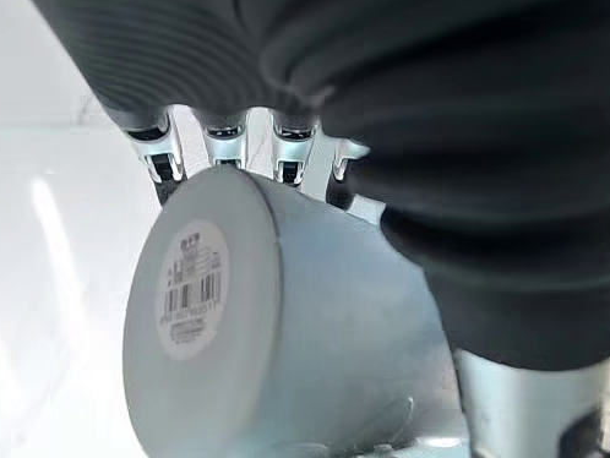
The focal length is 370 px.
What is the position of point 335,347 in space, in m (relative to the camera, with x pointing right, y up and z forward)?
(0.006, -0.024, 0.074)

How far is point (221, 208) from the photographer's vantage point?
83mm

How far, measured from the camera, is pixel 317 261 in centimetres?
7.2

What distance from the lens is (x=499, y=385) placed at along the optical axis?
7.0 centimetres

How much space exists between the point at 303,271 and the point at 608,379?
5.8 cm

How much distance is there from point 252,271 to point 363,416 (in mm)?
46

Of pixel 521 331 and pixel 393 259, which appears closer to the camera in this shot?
pixel 521 331

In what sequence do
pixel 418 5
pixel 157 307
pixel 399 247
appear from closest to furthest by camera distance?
pixel 418 5 → pixel 399 247 → pixel 157 307

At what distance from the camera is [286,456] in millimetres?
78

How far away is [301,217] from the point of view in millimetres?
76

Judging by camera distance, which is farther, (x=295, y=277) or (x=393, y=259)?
(x=393, y=259)

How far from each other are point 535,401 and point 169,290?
82 mm

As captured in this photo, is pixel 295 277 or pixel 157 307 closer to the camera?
pixel 295 277

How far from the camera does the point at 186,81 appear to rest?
0.09m

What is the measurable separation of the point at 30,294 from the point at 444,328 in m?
0.61

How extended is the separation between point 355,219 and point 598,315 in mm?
51

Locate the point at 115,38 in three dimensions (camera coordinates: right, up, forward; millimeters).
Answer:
(-39, 39, 77)

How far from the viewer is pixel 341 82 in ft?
0.20

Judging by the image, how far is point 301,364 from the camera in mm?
69

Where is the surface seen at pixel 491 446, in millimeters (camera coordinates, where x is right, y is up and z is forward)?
(38, -45, 76)

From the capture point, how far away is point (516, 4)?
4.5cm

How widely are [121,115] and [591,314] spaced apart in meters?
0.12

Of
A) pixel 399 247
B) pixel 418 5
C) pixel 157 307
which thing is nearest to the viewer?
pixel 418 5
